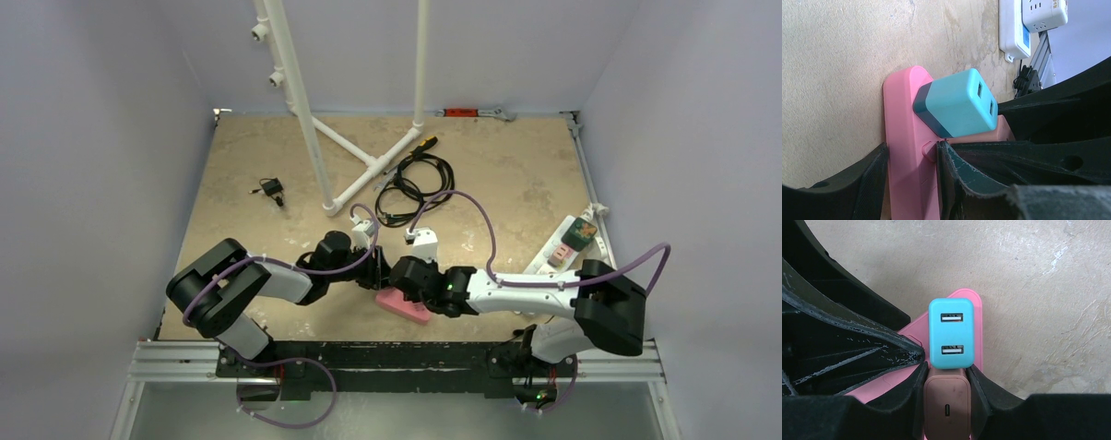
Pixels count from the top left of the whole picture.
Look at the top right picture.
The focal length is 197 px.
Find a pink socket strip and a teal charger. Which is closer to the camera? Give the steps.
Pink socket strip: pixel (904, 119), depth ≈ 13.9 cm
Teal charger: pixel (957, 103), depth ≈ 11.6 cm
Compare the depths: 11.6 < 13.9
Closer: teal charger
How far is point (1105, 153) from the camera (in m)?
0.088
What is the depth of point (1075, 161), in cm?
9.7
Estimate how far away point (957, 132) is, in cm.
13.9
